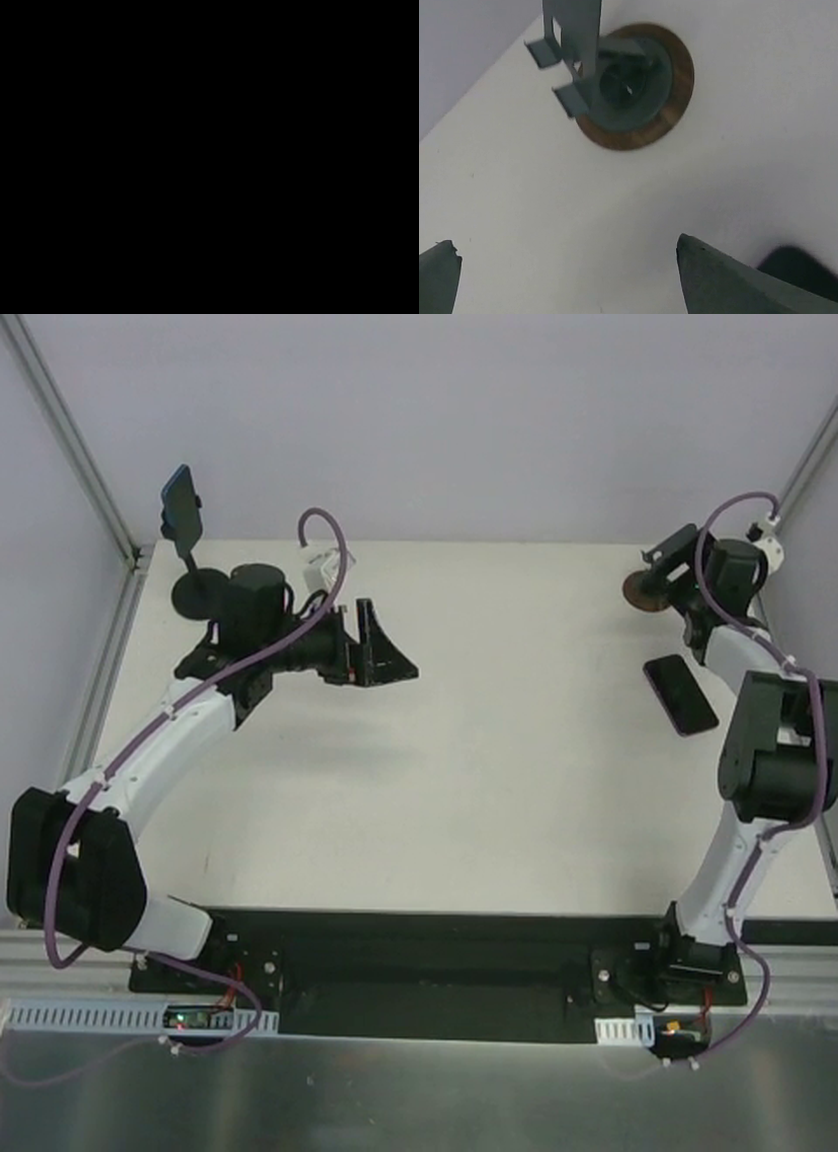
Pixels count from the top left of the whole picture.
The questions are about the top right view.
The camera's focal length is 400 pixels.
Straight-line range from the fingertips to the grey plate @ column 637, row 85: 170 mm.
